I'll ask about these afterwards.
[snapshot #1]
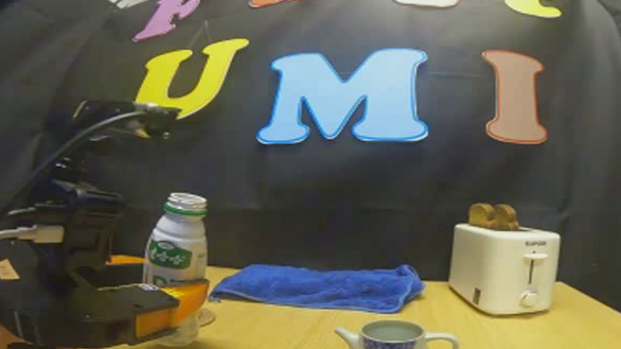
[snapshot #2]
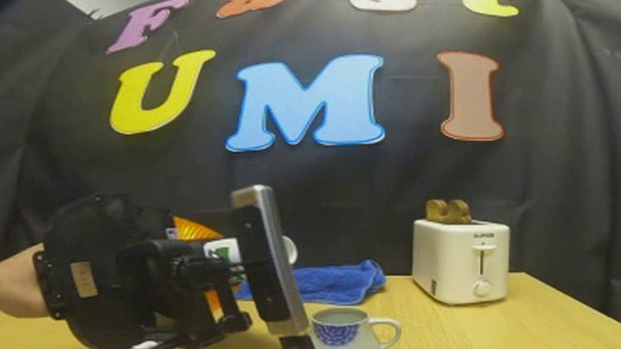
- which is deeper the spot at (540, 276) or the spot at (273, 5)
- the spot at (273, 5)
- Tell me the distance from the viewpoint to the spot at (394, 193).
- 73.5cm
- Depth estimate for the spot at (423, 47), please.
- 77.6cm
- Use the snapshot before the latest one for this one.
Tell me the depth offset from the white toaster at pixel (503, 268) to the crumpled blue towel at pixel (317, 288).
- 11.2cm
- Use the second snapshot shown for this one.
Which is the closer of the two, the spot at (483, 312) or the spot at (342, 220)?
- the spot at (483, 312)
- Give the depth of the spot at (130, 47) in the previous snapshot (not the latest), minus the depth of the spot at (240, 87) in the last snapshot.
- 14.0cm
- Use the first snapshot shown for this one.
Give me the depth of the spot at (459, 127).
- 67.5cm
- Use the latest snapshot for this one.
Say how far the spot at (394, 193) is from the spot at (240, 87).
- 46.7cm
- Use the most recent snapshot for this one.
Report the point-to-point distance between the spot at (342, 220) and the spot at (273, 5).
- 71.1cm
